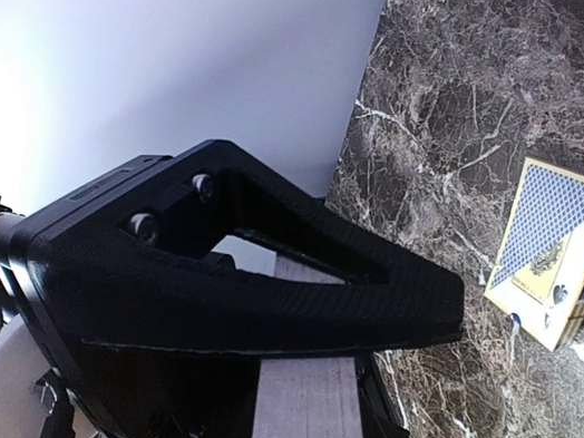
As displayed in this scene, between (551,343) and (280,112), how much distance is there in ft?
1.443

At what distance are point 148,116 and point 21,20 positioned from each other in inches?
9.12

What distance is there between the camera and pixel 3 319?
108 mm

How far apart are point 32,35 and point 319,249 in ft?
1.711

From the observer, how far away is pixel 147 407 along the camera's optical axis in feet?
0.305

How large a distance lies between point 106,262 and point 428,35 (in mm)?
354

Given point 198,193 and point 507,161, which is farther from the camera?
point 507,161

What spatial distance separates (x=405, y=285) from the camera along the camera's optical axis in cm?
6.8

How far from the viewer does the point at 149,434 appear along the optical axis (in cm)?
9.3

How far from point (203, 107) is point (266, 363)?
0.475 metres

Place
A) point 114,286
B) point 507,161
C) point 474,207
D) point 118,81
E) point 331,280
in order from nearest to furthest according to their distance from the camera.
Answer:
point 114,286 → point 331,280 → point 507,161 → point 474,207 → point 118,81

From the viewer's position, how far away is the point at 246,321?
61mm

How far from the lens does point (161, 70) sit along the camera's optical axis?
1.483 feet

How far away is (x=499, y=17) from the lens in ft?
0.740

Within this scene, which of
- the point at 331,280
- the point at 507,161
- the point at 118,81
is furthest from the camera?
the point at 118,81

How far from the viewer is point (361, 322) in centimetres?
6.1

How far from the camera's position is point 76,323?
0.063m

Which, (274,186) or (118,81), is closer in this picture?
(274,186)

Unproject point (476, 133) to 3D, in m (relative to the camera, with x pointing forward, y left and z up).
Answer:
(0.259, -0.138, 0.064)

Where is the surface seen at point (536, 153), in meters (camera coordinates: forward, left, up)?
(0.202, -0.152, 0.040)

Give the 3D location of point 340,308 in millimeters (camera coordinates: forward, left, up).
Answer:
(62, -8, -15)

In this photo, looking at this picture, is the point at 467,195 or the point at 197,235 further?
the point at 467,195

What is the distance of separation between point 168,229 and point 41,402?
7.0 centimetres
